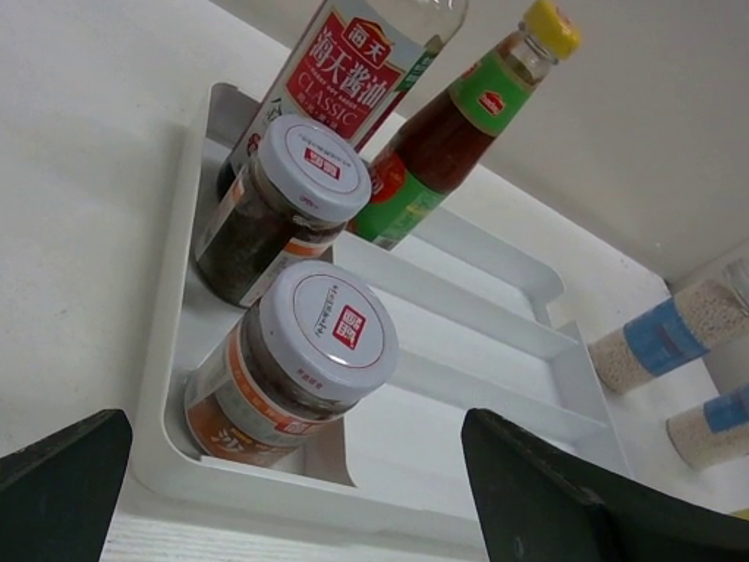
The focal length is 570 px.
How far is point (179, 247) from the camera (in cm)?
29.5
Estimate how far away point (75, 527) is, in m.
0.119
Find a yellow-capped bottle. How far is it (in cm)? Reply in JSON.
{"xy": [434, 151], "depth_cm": 33.9}
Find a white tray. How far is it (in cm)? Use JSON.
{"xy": [463, 295], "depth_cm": 43.3}
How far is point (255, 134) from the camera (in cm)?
33.2
